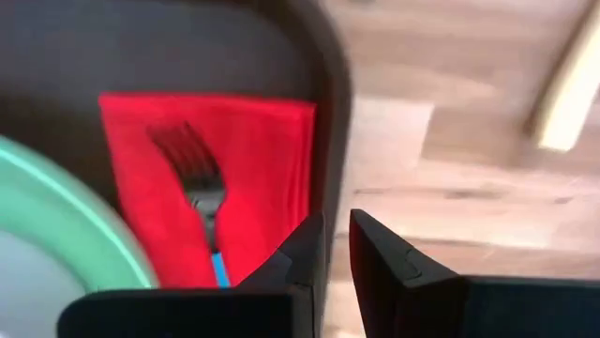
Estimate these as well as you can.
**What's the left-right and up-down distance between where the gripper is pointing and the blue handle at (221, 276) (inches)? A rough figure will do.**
3 inches to the left and 3 inches down

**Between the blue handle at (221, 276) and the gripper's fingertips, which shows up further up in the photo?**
The gripper's fingertips

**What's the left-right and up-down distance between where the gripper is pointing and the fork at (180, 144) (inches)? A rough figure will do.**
3 inches to the left and 0 inches up

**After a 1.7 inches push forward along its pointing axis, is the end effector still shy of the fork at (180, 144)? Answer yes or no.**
Yes

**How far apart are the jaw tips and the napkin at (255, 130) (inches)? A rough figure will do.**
3 inches

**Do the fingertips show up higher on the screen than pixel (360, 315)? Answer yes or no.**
Yes

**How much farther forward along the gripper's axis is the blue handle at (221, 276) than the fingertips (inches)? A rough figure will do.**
3 inches

